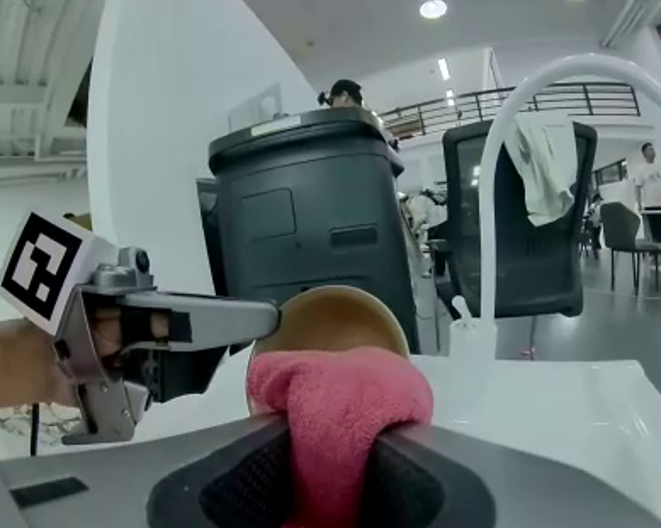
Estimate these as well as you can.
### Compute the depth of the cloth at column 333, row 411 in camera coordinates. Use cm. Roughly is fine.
8

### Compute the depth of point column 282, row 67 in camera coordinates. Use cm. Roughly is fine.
263

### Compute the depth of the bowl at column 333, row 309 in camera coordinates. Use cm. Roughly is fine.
19

